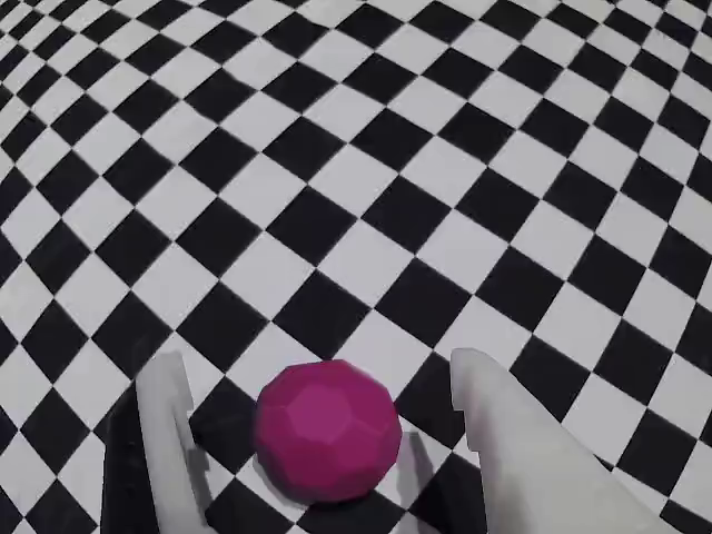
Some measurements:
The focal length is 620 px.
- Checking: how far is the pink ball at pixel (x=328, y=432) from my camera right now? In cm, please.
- 12.0 cm
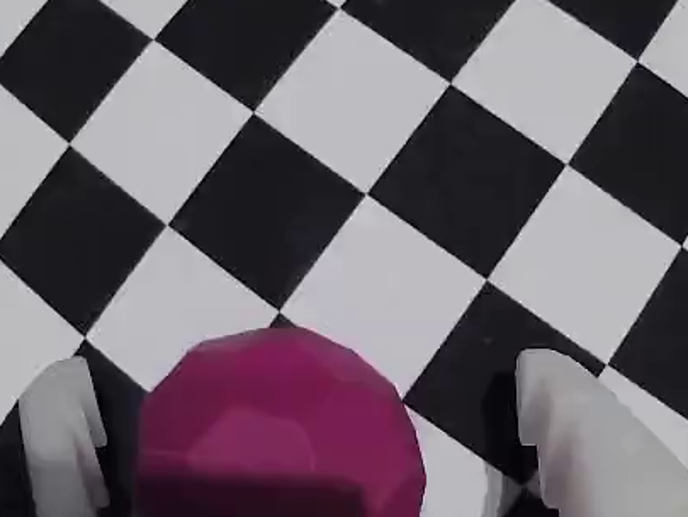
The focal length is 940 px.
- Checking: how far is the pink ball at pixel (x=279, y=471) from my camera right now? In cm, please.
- 9.0 cm
